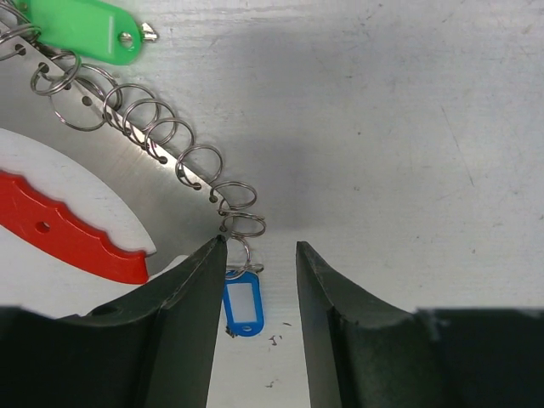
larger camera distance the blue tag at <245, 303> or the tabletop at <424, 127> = the blue tag
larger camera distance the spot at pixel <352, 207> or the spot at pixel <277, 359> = the spot at pixel <277, 359>
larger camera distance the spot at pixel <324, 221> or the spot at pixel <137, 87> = the spot at pixel <324, 221>
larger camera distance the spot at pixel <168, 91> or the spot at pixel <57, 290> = the spot at pixel <57, 290>
